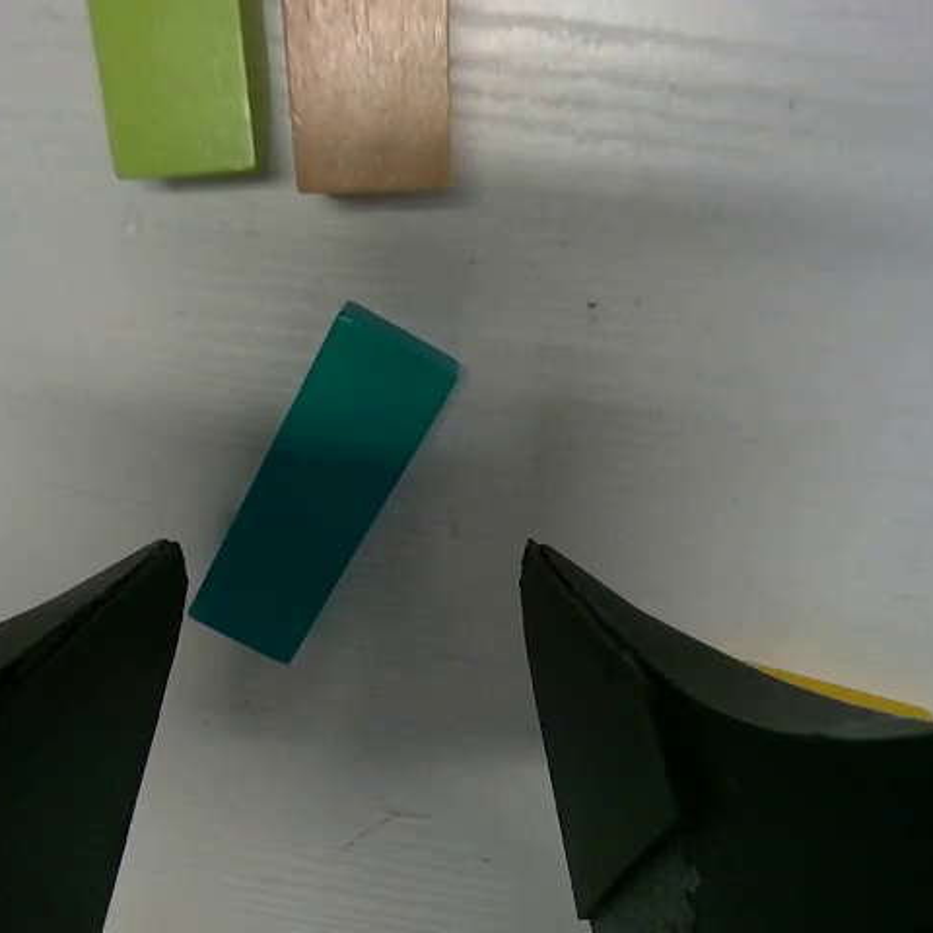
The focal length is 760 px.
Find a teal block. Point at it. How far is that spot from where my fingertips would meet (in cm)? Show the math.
Where the fingertips would meet: at (353, 563), depth ~ 14.9 cm
Teal block: at (323, 483), depth ~ 15.2 cm
Ahead = object depth - fingertip depth = 15.2 - 14.9 = 0.3 cm
Right of the fingertips ~ -0.6 cm
Down from the fingertips ~ -1.6 cm
Straight-line distance = sqrt(ahead**2 + right**2 + down**2) = sqrt(0.3**2 + (-0.6)**2 + (-1.6)**2) = 1.7 cm
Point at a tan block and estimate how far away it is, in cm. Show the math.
Position in the image: (370, 94)
Edge pixels: (289, 98), (449, 96)
Apparent span = sqrt((449 - 289)**2 + (98 - 96)**2) = 160 px
True span ~ 2.3 cm
Depth = focal length * true span / apparent span = 760 * 2.3 / 160 = 10.9 cm
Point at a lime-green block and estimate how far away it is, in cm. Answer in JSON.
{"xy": [172, 88], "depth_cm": 11.9}
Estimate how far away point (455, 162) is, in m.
0.134
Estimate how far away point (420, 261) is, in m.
0.141
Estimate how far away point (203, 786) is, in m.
0.197
